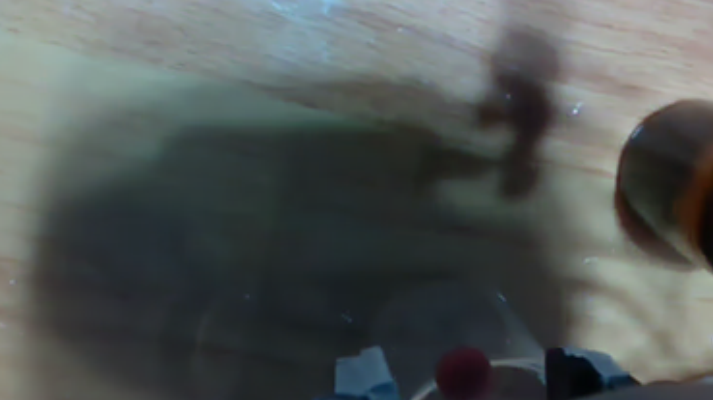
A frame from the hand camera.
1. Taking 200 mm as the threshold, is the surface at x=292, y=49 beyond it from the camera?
Yes.
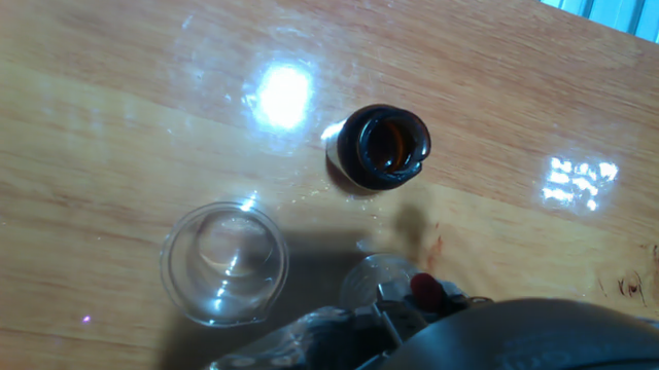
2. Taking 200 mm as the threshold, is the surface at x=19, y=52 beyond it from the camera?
Yes.
